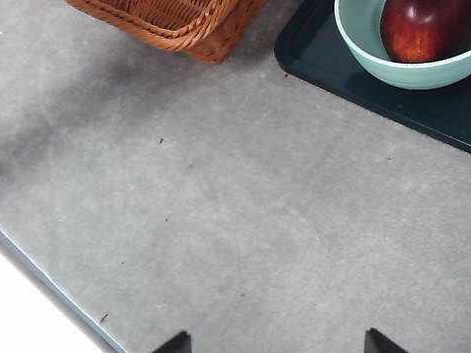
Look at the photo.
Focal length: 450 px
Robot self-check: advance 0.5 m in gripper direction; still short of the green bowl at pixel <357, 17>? no
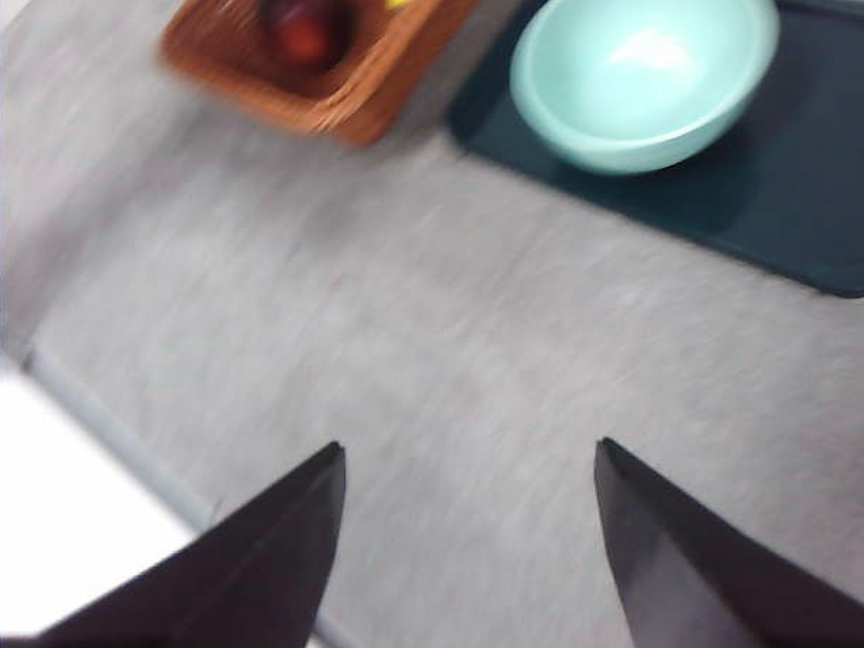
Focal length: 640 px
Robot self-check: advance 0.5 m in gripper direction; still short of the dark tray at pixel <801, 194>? no
